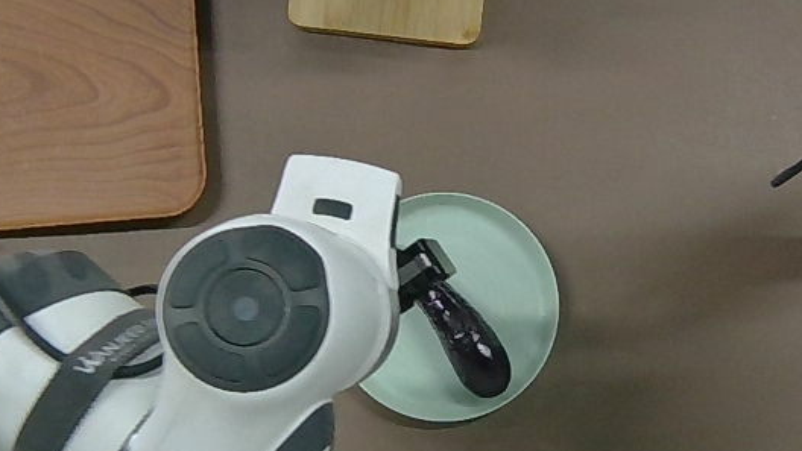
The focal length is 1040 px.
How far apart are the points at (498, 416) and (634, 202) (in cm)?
20.8
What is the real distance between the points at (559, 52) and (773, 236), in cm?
23.4
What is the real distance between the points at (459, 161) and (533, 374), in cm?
18.5
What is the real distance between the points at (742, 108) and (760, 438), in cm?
27.3
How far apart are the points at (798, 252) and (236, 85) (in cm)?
48.5
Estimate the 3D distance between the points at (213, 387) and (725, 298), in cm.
52.3
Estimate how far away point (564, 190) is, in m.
0.858
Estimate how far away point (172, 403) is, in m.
0.432
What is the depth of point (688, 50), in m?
0.876
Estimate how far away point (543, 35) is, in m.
0.873
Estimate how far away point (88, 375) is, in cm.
45.7
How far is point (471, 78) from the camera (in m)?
0.872
